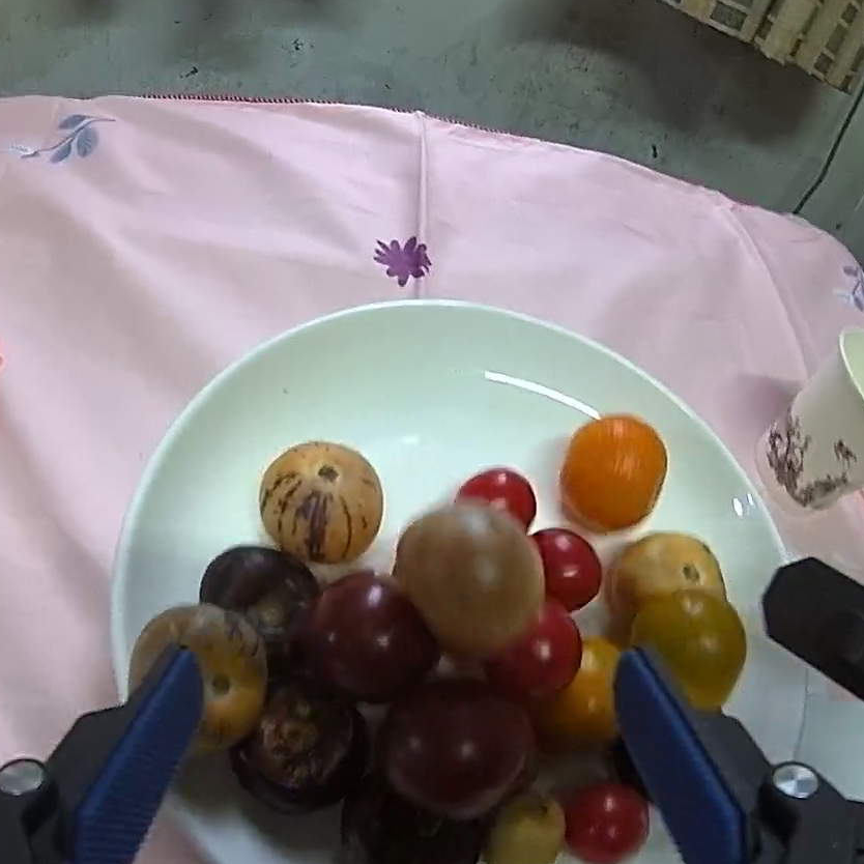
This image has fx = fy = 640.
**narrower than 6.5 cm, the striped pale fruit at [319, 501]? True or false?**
true

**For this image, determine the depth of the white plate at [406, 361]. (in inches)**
10.4 in

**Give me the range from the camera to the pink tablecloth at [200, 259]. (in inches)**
11.2 in

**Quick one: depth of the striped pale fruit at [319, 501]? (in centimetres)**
19.9 cm

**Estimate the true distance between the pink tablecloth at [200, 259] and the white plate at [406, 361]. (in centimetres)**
11.6 cm

